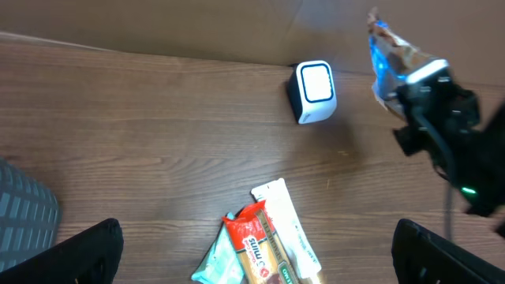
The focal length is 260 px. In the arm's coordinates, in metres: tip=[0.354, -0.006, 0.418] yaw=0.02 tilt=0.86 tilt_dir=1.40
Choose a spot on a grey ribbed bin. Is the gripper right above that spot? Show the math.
Grey ribbed bin: pixel (30, 217)
Going straight down, the gripper lands at: (202, 243)
Gap right in the image ≈ -0.245 m
Gap up in the image ≈ 0.030 m
Image right, in the arm's axes = (cos(yaw), sin(yaw)) = (cos(0.02), sin(0.02)) = (1.000, 0.020)
Image up, in the arm's axes = (-sin(yaw), cos(yaw)) = (-0.020, 1.000)
Move = gap right * image right + gap up * image up = -0.245 * (1.000, 0.020) + 0.030 * (-0.020, 1.000) = (-0.246, 0.025) m
Goal = tip + move = (0.354, -0.006) + (-0.246, 0.025) = (0.108, 0.019) m
Distance to move = sqrt((-0.246)^2 + 0.025^2) = 0.247 m
Lined up (within 0.02 m)? 0.247 >= 0.02, so no
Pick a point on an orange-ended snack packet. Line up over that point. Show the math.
Orange-ended snack packet: pixel (262, 255)
Going straight down, the gripper lands at: (202, 243)
Gap right in the image ≈ 0.103 m
Gap up in the image ≈ -0.020 m
Image right, in the arm's axes = (cos(yaw), sin(yaw)) = (cos(0.02), sin(0.02)) = (1.000, 0.020)
Image up, in the arm's axes = (-sin(yaw), cos(yaw)) = (-0.020, 1.000)
Move = gap right * image right + gap up * image up = 0.103 * (1.000, 0.020) + (-0.020) * (-0.020, 1.000) = (0.103, -0.018) m
Goal = tip + move = (0.354, -0.006) + (0.103, -0.018) = (0.457, -0.024) m
Distance to move = sqrt(0.103^2 + (-0.018)^2) = 0.105 m
Lined up already (within 0.02 m)? 0.105 >= 0.02, so no
